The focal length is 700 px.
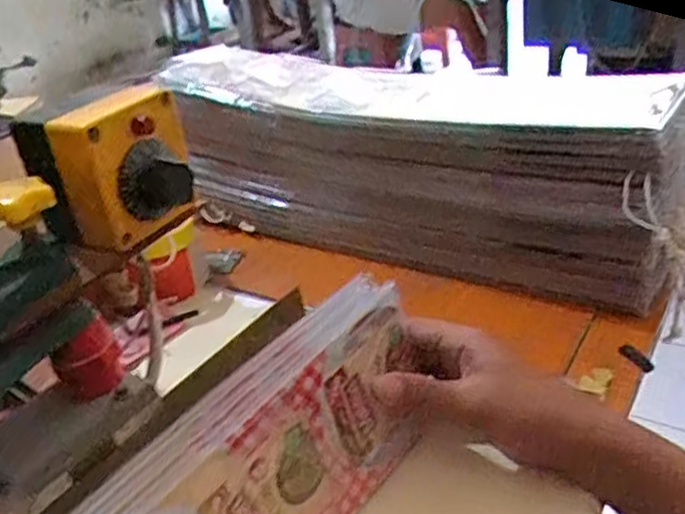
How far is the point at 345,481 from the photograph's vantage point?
45.5 centimetres

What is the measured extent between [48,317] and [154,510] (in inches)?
4.69

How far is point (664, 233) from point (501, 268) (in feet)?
0.486

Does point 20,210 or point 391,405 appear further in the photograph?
point 391,405

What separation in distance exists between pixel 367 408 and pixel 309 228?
0.376 meters

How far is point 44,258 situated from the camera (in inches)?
14.64

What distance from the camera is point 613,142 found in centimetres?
54.1

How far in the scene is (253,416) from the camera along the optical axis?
382 millimetres

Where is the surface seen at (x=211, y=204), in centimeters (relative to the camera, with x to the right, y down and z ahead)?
(-16.6, -6.7, 87.8)

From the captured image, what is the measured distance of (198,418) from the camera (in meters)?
0.382

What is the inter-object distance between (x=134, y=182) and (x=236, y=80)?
1.494ft

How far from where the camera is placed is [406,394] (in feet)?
1.539

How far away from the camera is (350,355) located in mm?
442

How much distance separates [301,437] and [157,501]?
102 millimetres

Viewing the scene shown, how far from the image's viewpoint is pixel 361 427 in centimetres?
46.0

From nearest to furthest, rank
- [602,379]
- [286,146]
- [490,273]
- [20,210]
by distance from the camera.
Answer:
[20,210] → [602,379] → [490,273] → [286,146]

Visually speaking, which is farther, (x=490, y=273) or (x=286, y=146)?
(x=286, y=146)

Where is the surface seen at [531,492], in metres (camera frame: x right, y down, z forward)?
(0.125, 0.156, 0.466)

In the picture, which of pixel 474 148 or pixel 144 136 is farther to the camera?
pixel 474 148

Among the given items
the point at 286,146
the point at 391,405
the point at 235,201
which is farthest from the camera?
the point at 235,201

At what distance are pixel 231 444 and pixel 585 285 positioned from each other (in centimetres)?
39.1

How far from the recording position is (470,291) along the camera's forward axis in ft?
2.268

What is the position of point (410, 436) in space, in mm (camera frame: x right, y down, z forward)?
(46, 122, 474)
